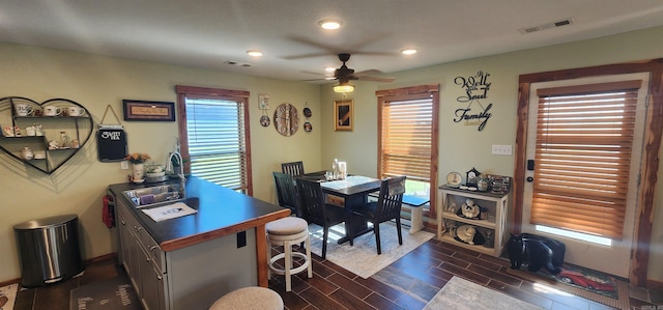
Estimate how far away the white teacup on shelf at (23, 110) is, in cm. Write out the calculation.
Edges: (14, 109), (33, 109)
True size ≈ 18.4 cm
Apparent size = 33 - 14 = 19 px
Focal length ≈ 290 px
Distance from the camera = focal length × true size / apparent size = 290 × 18.4 / 19 = 280.8 cm
